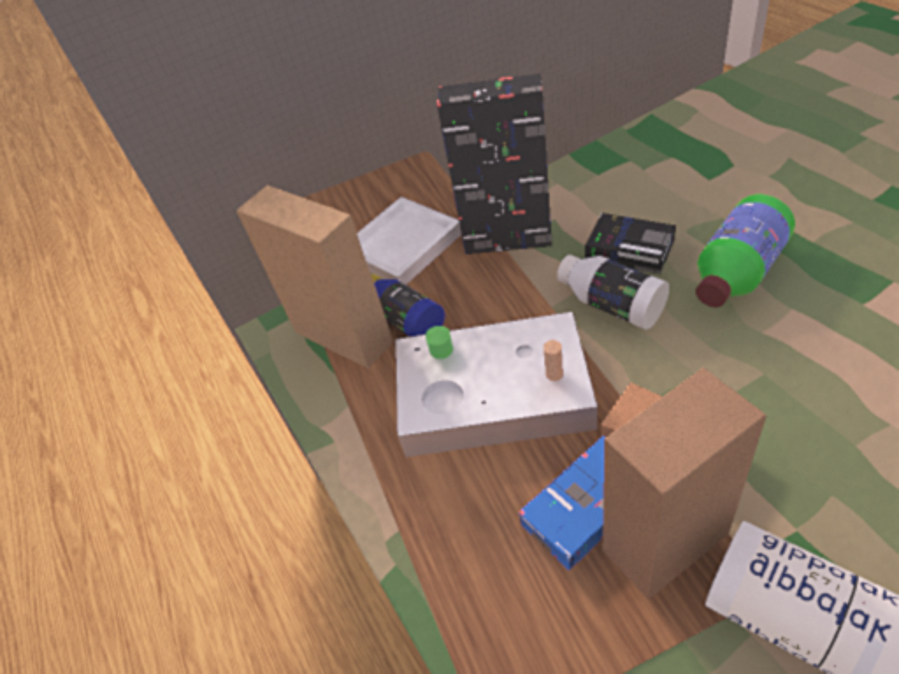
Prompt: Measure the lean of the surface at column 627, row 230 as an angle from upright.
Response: 90 deg.

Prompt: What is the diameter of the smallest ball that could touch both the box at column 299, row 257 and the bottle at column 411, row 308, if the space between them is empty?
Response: 0.007 m.

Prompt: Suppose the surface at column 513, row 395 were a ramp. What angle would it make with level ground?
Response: 0 deg.

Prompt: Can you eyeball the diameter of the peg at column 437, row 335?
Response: 0.024 m.

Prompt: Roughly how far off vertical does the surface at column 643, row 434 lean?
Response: 90 deg.

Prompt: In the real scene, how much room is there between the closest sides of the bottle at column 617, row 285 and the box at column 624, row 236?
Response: 0.027 m.

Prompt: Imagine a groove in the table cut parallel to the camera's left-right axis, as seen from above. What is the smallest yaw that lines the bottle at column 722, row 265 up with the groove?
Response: 52 deg.

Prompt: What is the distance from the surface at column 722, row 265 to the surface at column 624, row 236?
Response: 0.122 m.

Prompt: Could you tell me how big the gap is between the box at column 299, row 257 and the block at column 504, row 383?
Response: 0.027 m.

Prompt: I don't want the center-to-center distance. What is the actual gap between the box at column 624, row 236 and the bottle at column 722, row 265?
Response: 0.036 m.

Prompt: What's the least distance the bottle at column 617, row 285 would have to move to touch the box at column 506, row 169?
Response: 0.055 m.

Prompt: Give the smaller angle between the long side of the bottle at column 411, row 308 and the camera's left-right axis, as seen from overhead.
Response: 44 deg.

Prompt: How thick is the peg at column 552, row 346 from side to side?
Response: 0.016 m.

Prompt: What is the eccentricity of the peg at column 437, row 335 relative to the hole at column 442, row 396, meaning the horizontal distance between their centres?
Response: 0.057 m.

